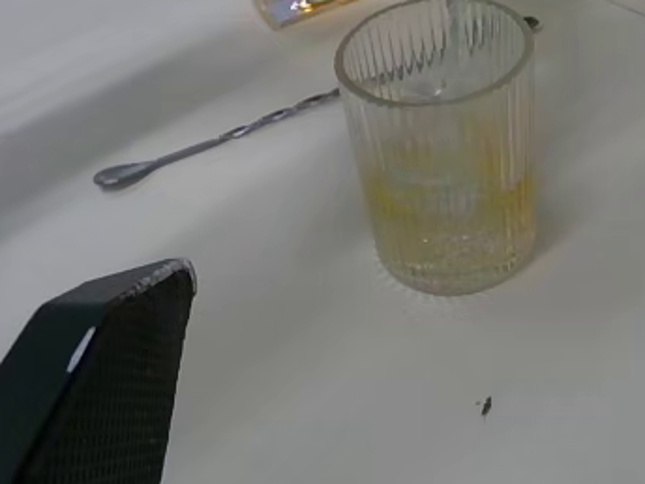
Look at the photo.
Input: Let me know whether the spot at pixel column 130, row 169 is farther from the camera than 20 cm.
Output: Yes.
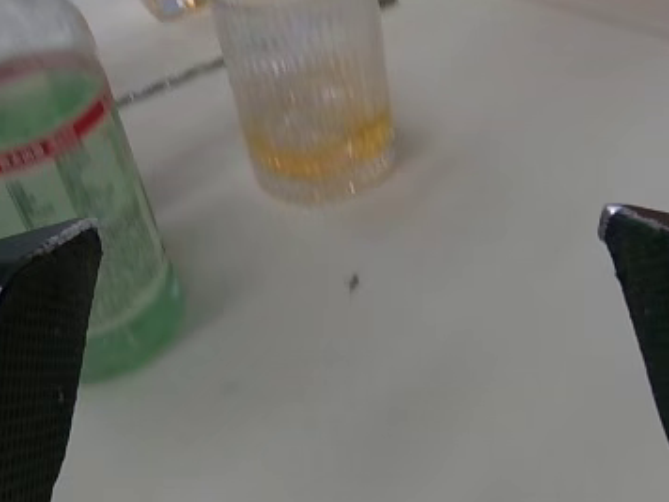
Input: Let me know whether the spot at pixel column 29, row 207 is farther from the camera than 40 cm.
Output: No.
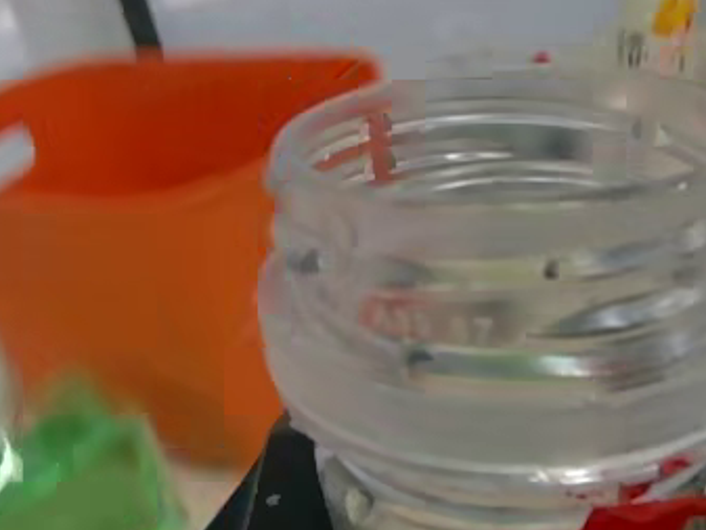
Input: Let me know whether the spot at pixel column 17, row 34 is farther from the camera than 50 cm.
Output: Yes.
